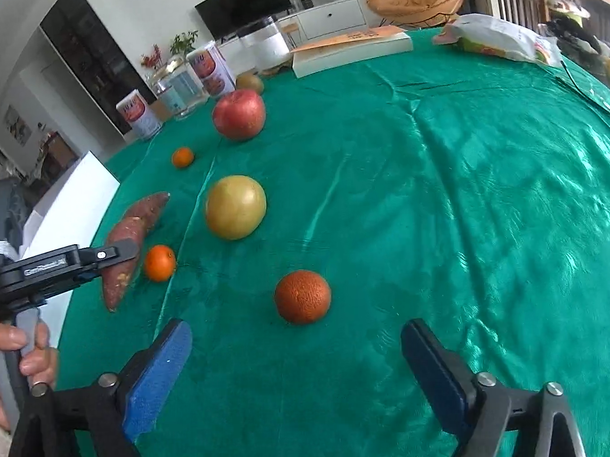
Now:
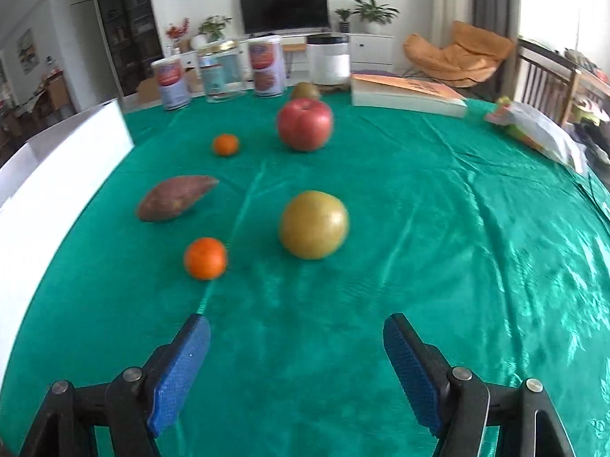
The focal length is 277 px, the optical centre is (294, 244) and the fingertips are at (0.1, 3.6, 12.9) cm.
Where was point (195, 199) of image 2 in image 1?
[158, 215]
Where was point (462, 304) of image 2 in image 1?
[398, 246]
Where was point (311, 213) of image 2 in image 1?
[219, 198]
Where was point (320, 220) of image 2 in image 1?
[228, 202]
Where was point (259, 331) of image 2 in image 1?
[203, 312]
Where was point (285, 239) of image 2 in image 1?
[211, 227]
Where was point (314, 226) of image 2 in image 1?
[223, 209]
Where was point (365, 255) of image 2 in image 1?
[290, 219]
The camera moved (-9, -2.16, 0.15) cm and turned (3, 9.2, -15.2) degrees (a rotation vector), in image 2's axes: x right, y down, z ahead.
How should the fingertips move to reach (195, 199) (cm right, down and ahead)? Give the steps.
In image 1: (158, 215)
Lens distortion: too large to triangulate
Depth by eye ≈ 26.6 cm
Right of the camera ≈ -10.1 cm
Down from the camera ≈ -4.5 cm
Offset = (right, down, depth) - fingertips = (-10.1, -4.5, 26.6) - (0.1, 3.6, 12.9) = (-10.2, -8.1, 13.7) cm
Between the fingers? no
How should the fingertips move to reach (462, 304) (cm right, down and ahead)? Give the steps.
In image 1: (398, 246)
Lens distortion: too large to triangulate
Depth by eye ≈ 17.5 cm
Right of the camera ≈ 12.5 cm
Down from the camera ≈ 4.5 cm
Offset = (right, down, depth) - fingertips = (12.5, 4.5, 17.5) - (0.1, 3.6, 12.9) = (12.4, 0.9, 4.6) cm
Between the fingers? no
